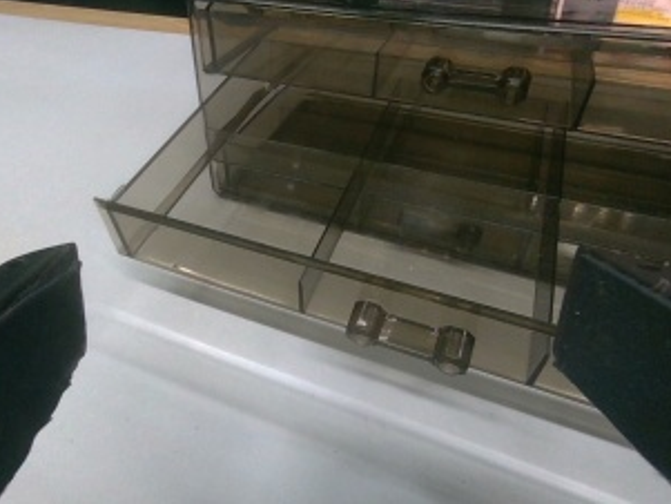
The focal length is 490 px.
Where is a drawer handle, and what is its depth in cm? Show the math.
Location: (442, 344)
Endpoints: (351, 320), (471, 356)
Size in the image = sqrt((471 - 351)**2 + (356 - 320)**2) = 125 px
Real size ~ 3.4 cm
Depth = focal length * real size / size in the image = 490 * 3.4 / 125 = 13.3 cm
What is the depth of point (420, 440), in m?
0.162
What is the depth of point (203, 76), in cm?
21.8
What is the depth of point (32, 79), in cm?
39.5
